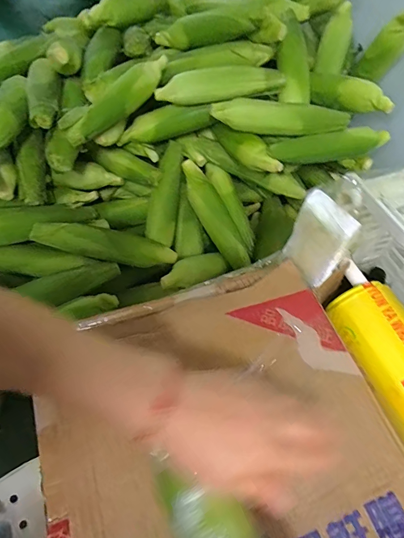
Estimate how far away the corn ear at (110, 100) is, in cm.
62.1
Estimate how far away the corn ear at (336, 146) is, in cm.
64.9
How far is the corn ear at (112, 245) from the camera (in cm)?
64.5
